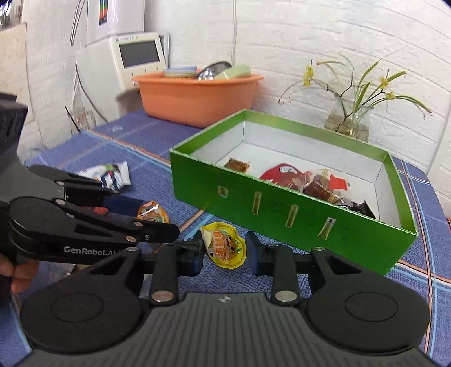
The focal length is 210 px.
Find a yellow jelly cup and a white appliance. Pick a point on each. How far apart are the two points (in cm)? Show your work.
Yellow jelly cup: at (225, 245), depth ≈ 12.8 cm
White appliance: at (135, 56), depth ≈ 58.8 cm
Difference in the image plane ≈ 57.5 cm
Depth difference = 58.8 - 12.8 = 46.0 cm
Straight-line distance = √(difference in the image plane² + depth difference²) = √(57.5² + 46.0²) = 73.6 cm
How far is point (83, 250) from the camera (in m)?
0.09
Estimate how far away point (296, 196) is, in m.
0.17
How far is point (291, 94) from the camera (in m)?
0.54
